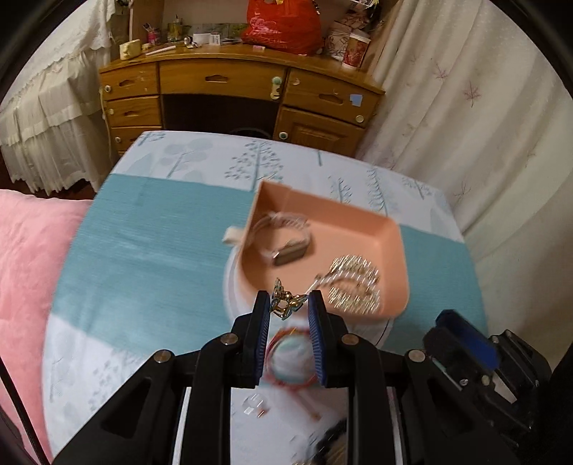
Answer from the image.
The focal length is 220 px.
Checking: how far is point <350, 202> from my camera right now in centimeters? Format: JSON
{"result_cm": 31.7}
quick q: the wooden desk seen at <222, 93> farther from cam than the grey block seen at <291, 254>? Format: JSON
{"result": true}
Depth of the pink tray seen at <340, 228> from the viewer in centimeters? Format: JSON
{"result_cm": 27.9}
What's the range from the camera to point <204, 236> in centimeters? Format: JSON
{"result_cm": 24.0}
